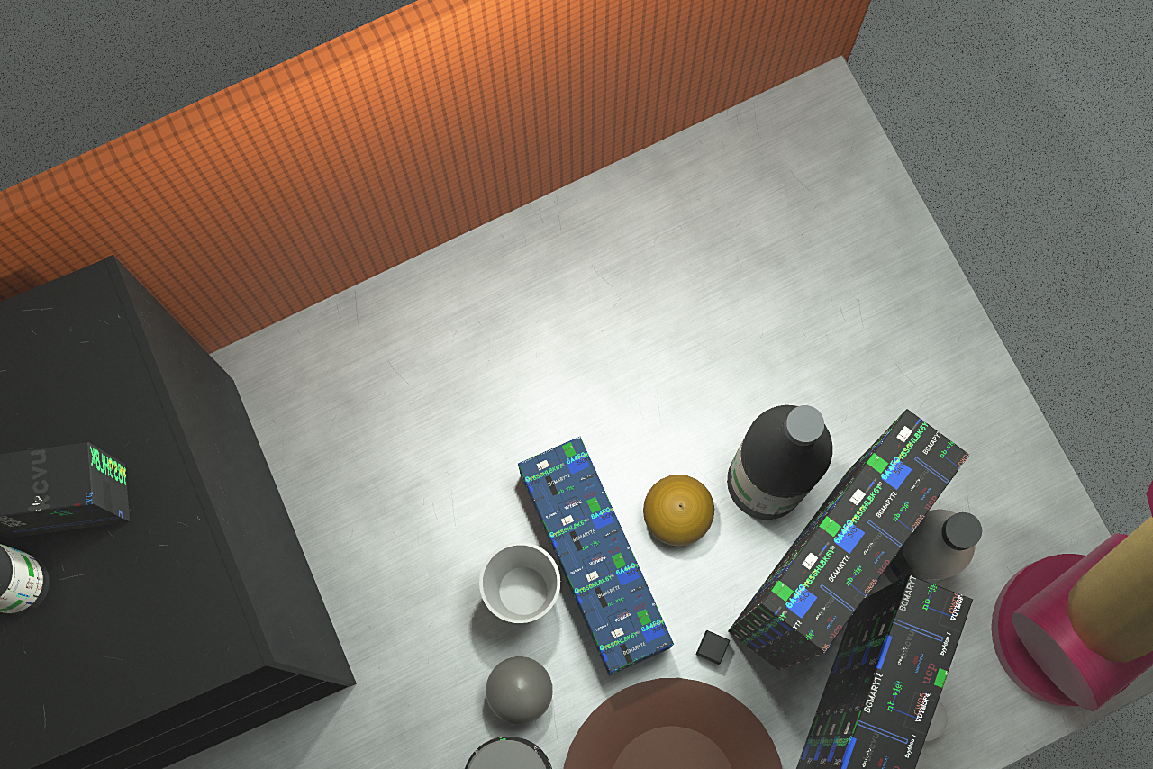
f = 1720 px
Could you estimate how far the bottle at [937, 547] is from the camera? The camera sees the bottle at [937, 547] at a depth of 1.47 metres.
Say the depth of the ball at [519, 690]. The ball at [519, 690] has a depth from the camera of 1.56 metres.
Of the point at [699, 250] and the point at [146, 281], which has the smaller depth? Weighing the point at [699, 250] against the point at [146, 281] for camera distance, the nearer is the point at [146, 281].
